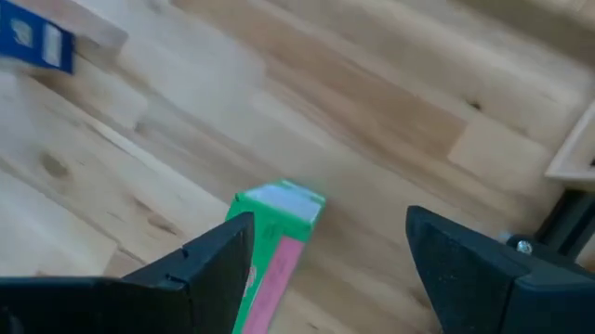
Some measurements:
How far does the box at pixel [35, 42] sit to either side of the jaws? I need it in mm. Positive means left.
241

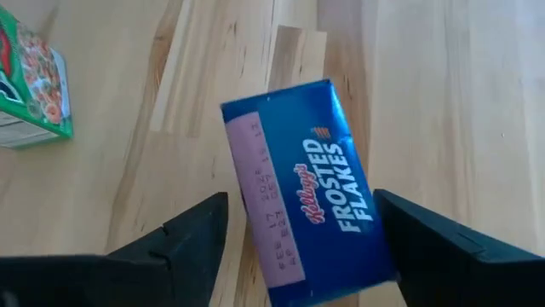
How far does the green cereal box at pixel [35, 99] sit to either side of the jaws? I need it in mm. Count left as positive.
171

